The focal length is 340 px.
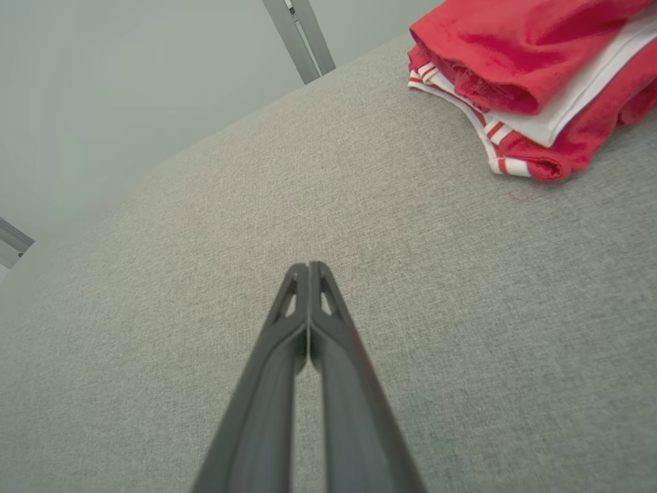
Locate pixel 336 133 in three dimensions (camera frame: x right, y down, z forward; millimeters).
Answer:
(7, -102, 308)

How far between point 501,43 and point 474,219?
0.105 m

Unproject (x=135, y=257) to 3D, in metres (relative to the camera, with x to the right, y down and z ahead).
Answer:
(-0.194, 0.011, 0.323)

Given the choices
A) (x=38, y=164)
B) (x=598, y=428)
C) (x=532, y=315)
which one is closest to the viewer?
(x=598, y=428)

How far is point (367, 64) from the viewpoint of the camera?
381mm

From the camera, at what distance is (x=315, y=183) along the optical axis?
27.5 cm

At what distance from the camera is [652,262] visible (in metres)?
0.155

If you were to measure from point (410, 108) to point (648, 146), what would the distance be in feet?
0.504

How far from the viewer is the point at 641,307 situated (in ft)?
0.488

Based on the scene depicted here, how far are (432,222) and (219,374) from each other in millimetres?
162

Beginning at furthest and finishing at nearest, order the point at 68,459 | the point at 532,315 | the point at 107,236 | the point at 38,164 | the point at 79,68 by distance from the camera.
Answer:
the point at 38,164 > the point at 79,68 > the point at 107,236 > the point at 68,459 > the point at 532,315

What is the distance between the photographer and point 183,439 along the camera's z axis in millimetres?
196

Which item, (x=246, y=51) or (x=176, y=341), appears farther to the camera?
(x=246, y=51)

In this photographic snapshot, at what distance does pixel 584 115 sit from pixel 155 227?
0.356 meters

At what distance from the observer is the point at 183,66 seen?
0.685 m

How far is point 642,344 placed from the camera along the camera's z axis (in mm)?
143

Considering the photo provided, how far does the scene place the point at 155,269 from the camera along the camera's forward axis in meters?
0.296

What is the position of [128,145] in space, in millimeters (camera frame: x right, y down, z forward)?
(-497, -252, 794)

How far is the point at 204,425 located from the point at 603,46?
0.954 feet

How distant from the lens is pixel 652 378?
0.137 meters

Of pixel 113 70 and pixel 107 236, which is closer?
pixel 107 236

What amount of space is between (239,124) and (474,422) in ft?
1.410

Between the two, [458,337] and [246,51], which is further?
[246,51]
